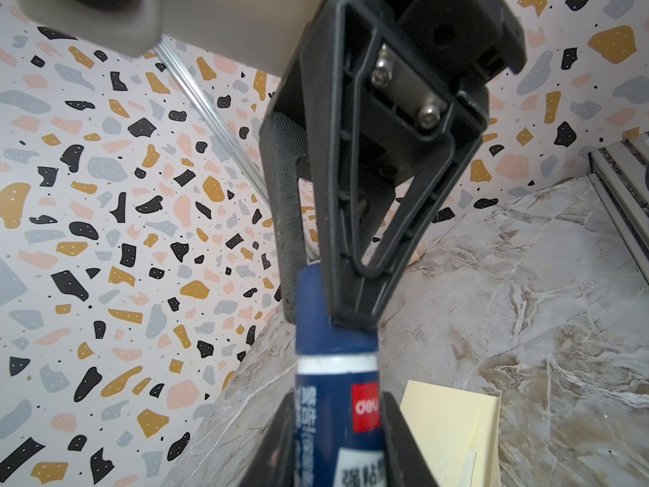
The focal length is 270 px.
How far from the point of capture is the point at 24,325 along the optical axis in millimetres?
455

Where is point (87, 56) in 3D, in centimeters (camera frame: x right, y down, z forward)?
(-48.7, -36.0, 61.8)

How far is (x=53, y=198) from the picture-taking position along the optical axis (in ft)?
1.71

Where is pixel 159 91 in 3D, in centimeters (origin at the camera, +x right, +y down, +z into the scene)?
(-39.8, -34.2, 70.7)

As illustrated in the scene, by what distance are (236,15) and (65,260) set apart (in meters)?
0.60

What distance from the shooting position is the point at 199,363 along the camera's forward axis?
0.62m

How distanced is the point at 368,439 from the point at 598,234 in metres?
0.46

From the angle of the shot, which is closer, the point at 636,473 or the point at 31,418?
the point at 636,473

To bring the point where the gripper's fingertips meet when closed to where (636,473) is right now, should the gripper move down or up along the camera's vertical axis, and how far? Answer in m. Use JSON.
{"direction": "down", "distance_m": 0.106}

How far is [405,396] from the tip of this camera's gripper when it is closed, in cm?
29.4

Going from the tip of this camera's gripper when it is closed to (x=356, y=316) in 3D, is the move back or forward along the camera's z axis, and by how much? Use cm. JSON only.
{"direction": "back", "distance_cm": 1.9}

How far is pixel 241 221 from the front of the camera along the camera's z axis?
2.579 feet

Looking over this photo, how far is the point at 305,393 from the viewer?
7.1cm

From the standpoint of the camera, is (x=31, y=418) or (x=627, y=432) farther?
(x=31, y=418)

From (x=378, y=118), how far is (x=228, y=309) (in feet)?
2.25

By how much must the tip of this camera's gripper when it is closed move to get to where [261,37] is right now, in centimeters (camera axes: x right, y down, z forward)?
(-2.7, -12.2, 0.9)

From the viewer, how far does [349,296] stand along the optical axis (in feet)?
0.24

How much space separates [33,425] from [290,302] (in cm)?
59.8

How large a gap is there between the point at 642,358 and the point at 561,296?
9.4 cm

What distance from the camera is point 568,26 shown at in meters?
0.42

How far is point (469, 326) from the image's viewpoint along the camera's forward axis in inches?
14.12

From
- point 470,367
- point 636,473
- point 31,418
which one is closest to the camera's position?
point 636,473

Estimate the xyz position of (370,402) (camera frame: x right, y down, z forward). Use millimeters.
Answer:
(12, 40, 70)

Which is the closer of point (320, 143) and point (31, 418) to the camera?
point (320, 143)

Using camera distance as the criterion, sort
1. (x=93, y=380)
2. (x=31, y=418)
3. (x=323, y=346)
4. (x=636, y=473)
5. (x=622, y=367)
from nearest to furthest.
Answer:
1. (x=323, y=346)
2. (x=636, y=473)
3. (x=622, y=367)
4. (x=31, y=418)
5. (x=93, y=380)

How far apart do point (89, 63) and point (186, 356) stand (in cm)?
60.7

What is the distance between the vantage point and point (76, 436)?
1.506ft
